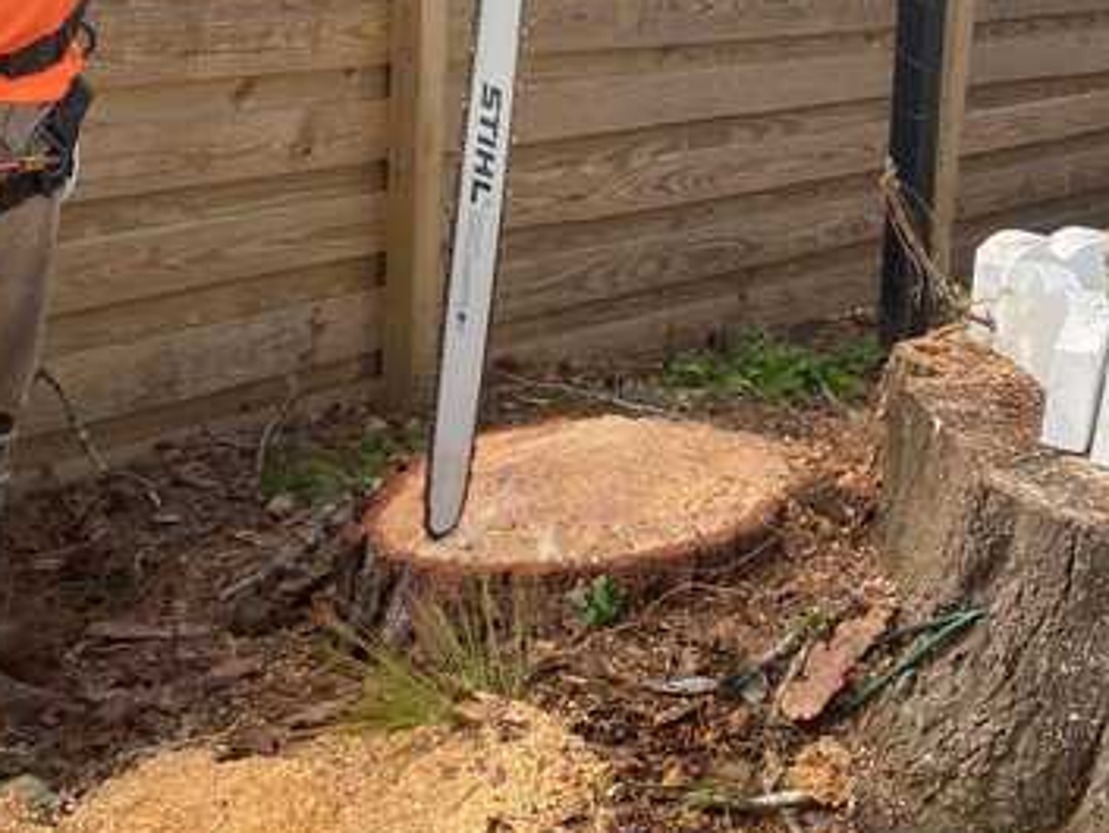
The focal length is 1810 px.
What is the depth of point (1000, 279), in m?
3.176
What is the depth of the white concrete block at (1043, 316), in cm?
293.8
